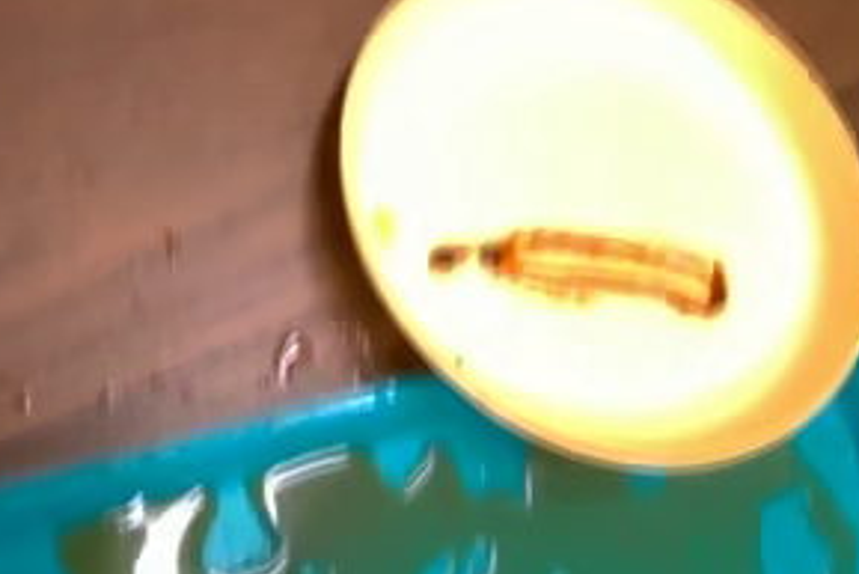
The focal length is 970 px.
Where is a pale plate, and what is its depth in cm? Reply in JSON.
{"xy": [581, 96], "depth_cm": 34.1}
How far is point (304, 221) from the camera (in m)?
0.312
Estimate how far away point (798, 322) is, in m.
0.329
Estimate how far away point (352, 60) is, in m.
0.330
